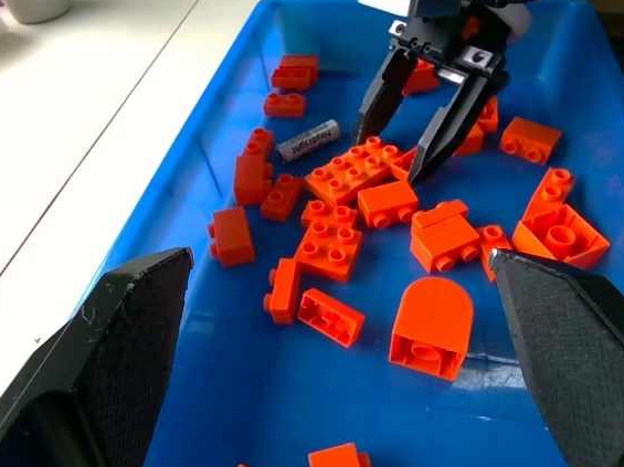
- What depth does the camera see the orange toy bricks near (331, 244) at? Use a full sentence.
- Measured from the camera, the orange toy bricks near (331, 244) is 235 mm away.
- Roughly how far is the spot at (593, 458) from the orange toy bricks near (331, 244) in the actual scene? Use a full sentence.
- The direct distance between the spot at (593, 458) and the orange toy bricks near (331, 244) works out to 173 mm.
- Does the camera see the spot at (263, 222) from a shorter distance than the spot at (51, 89)?
- yes
- Depth estimate for the spot at (19, 83), please. Use a full sentence.
- The spot at (19, 83) is at a depth of 384 mm.
- How far back from the lens is the spot at (621, 353)? Use a full sentence.
- The spot at (621, 353) is at a depth of 62 mm.
- What's the camera's distance to the spot at (326, 163)? Use a full sentence.
- The distance from the camera to the spot at (326, 163) is 286 mm.
- Next, the distance between the spot at (263, 222) and the spot at (621, 353). Use a full sentence.
- As the crow flies, the spot at (263, 222) to the spot at (621, 353) is 210 mm.
